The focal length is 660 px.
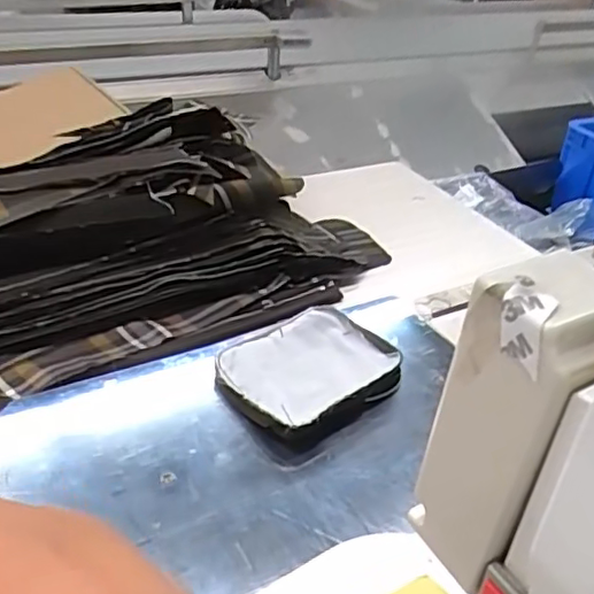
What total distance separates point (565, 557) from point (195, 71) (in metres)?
1.159

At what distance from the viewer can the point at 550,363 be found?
19.1cm

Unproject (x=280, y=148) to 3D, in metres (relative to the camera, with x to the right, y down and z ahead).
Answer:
(-0.029, -0.269, 1.225)

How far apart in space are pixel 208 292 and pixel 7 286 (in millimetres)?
173

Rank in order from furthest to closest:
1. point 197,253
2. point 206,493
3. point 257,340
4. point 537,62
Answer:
point 537,62
point 197,253
point 257,340
point 206,493

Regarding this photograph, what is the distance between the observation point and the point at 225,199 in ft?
2.208

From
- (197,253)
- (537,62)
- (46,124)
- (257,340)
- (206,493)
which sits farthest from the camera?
(537,62)

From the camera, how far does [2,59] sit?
1.028m

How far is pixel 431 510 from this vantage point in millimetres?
266

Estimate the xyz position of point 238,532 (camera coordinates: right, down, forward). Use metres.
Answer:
(-0.037, 0.149, 0.418)

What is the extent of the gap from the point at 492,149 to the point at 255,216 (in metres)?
0.839

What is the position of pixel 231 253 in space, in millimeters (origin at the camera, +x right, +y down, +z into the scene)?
(-64, -42, 655)

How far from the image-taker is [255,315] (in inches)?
24.90

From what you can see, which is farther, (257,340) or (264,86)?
(264,86)

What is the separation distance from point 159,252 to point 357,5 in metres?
2.054

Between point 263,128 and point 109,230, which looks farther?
point 263,128

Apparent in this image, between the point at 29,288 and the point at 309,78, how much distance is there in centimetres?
91.6

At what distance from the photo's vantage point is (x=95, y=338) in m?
0.589

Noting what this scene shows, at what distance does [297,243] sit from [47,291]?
0.248 metres

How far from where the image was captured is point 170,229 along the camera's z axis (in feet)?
2.088

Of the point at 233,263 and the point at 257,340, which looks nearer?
the point at 257,340

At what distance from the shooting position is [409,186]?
911 mm

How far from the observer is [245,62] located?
1.252m
